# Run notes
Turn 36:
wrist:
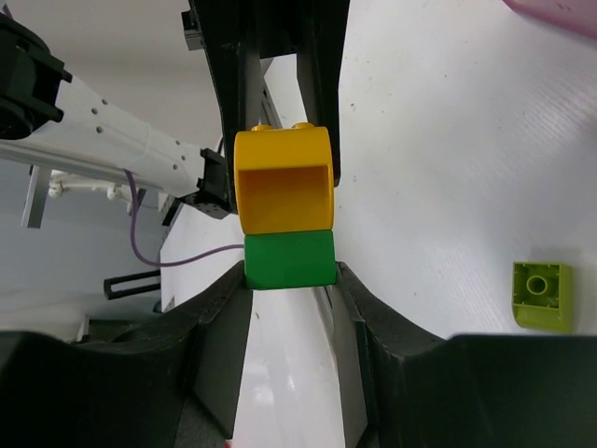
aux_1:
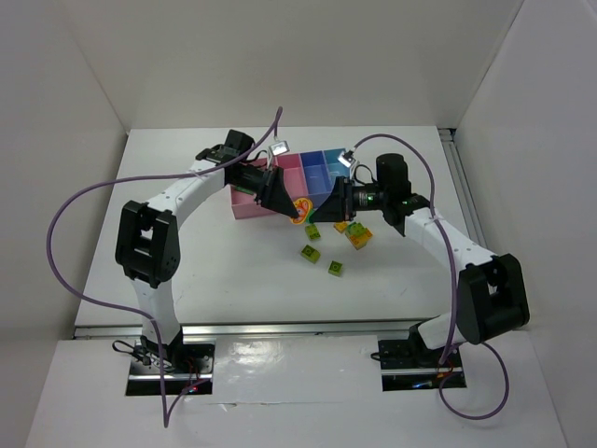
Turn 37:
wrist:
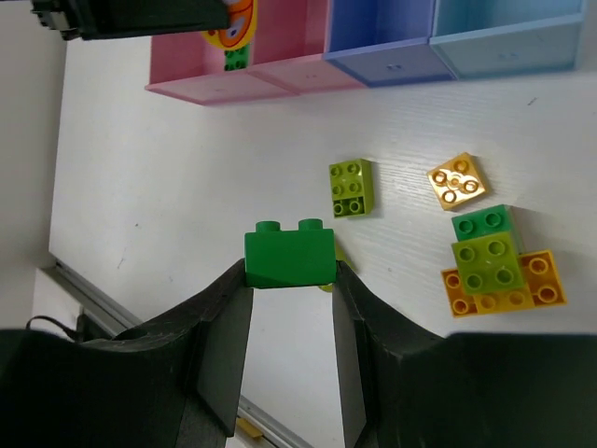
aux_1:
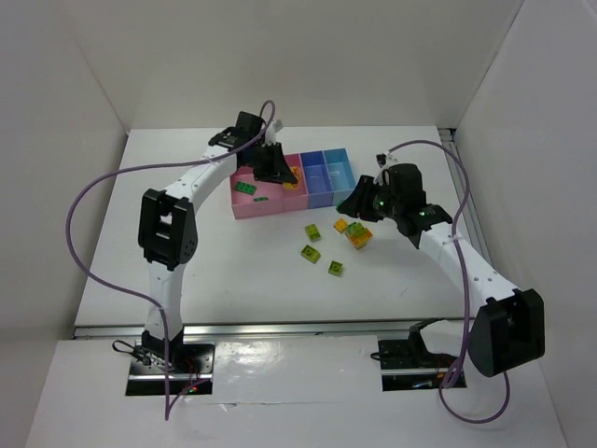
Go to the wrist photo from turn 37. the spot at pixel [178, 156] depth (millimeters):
470
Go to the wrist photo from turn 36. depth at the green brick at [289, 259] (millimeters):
128
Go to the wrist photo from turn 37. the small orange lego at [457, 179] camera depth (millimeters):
259
